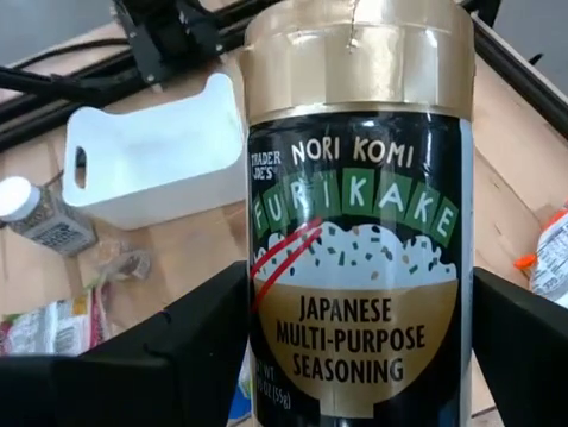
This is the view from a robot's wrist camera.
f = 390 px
(1) do the fingertips undershoot the seasoning jar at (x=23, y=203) when the gripper goes 20in forward? Return JSON.
Solution: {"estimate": false}
(2) Should the seasoning jar go left or right if it is to be horizontally centred in this photo? Return JSON.
Solution: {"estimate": "right"}
